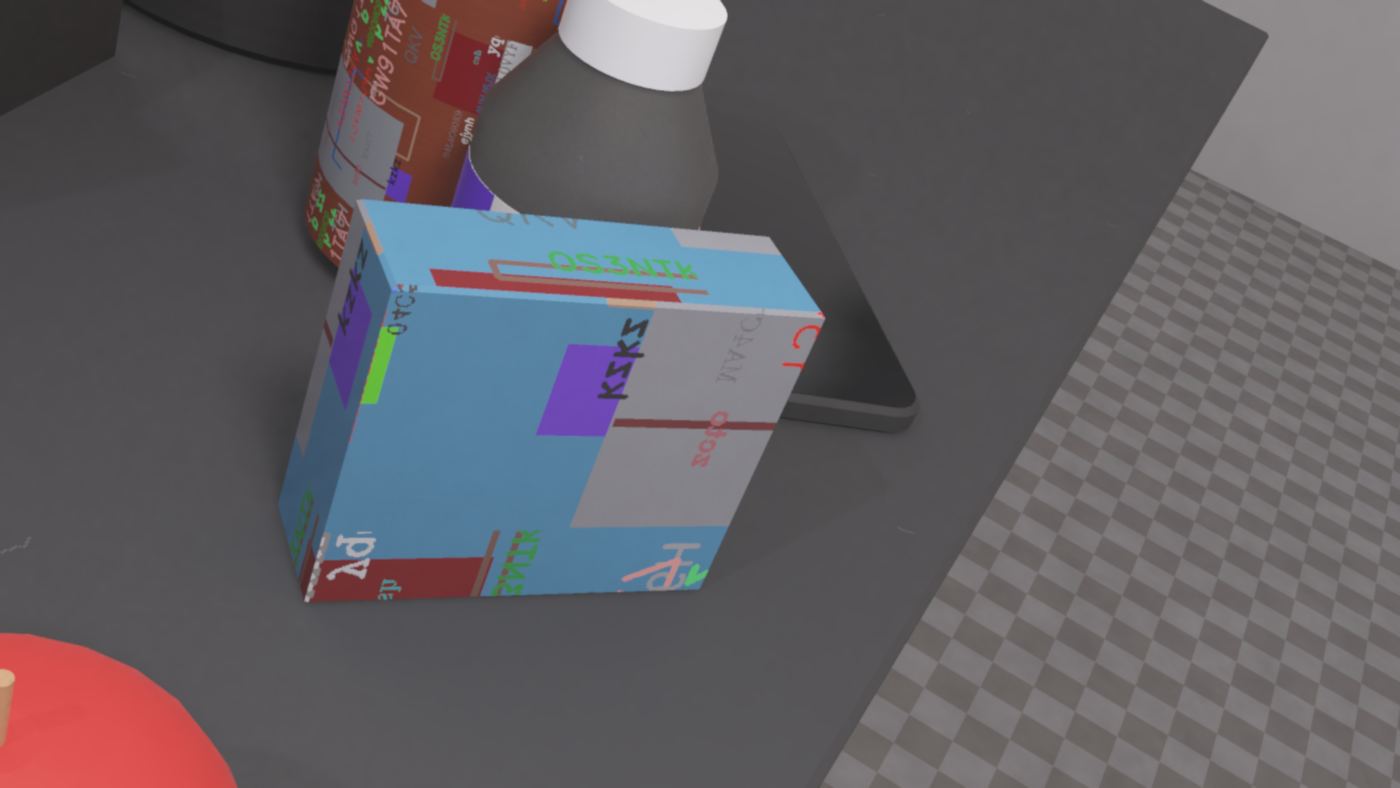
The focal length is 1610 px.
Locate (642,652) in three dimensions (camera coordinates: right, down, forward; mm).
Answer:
(-11, 51, 319)

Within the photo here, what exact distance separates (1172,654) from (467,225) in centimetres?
174.3

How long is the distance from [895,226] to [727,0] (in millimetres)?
158

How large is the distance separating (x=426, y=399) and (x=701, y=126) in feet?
0.27

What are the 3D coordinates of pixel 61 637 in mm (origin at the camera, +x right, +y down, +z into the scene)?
(-108, 41, 274)

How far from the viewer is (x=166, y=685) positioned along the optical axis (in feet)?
0.90

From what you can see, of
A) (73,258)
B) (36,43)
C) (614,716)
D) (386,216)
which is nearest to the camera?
(386,216)

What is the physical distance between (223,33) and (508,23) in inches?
5.86

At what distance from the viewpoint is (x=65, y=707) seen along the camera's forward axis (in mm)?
188

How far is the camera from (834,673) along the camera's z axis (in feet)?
1.09

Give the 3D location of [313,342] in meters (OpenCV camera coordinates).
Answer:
(-0.087, -0.012, 0.363)

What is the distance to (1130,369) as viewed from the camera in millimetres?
2440

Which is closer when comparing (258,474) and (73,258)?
(258,474)

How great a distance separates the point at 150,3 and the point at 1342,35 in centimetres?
297.9

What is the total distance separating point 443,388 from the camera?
0.909 feet

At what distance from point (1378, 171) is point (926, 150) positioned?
2.85 m

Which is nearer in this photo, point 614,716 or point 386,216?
point 386,216

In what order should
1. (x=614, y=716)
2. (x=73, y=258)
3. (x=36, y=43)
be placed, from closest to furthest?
(x=614, y=716)
(x=73, y=258)
(x=36, y=43)

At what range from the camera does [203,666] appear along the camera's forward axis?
27.9 centimetres

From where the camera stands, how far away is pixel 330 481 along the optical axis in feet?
0.94

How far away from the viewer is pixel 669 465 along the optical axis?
311 mm

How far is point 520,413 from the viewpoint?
28.8 centimetres
